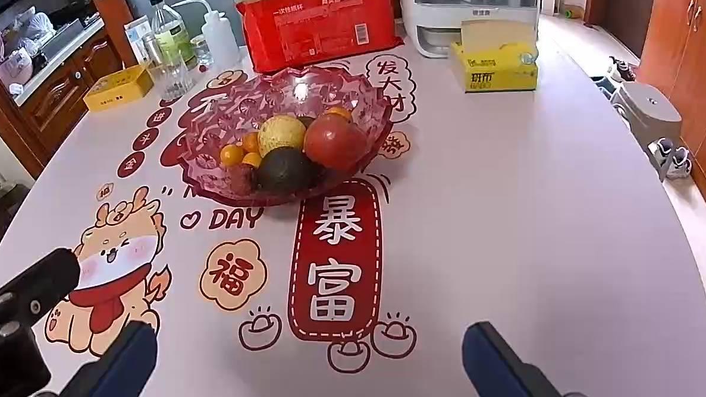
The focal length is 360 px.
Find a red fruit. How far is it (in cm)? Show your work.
Location: (336, 142)
Endpoints: (308, 127), (360, 159)
Span in the image = sqrt((360 - 308)^2 + (159 - 127)^2) = 61 px
Actual span ≈ 6.3 cm
Distance = focal length * actual span / span in the image = 360 * 6.3 / 61 = 37.2 cm
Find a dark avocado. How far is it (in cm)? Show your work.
Location: (286, 169)
Endpoints: (257, 169), (322, 169)
Span in the image = 322 - 257 = 65 px
Actual span ≈ 7.1 cm
Distance = focal length * actual span / span in the image = 360 * 7.1 / 65 = 39.3 cm
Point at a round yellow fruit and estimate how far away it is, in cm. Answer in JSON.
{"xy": [283, 129], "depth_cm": 42.5}
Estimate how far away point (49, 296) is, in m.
0.113
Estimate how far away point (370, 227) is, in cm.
40.3
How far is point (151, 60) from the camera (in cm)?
77.7
